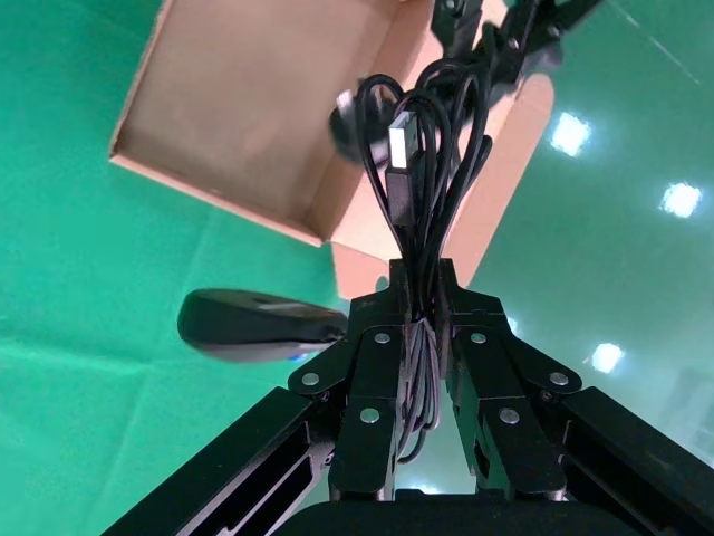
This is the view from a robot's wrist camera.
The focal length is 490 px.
<question>What is the distance between the point at (500, 482) and the point at (153, 49), measured point to point (centimetres)?</question>
<answer>roughly 40.7 cm</answer>
<question>Tell me if the point at (656, 317) is beyond 50 cm from the camera. Reply YES or NO.</question>
<answer>YES</answer>
<question>Estimate the real-world distance between the point at (407, 501) and the point at (656, 317). Measure in centimetres.</question>
<answer>roughly 88.2 cm</answer>
<question>Check which of the point at (671, 265) and the point at (407, 501) is farther from the camera.</question>
<answer>the point at (671, 265)</answer>
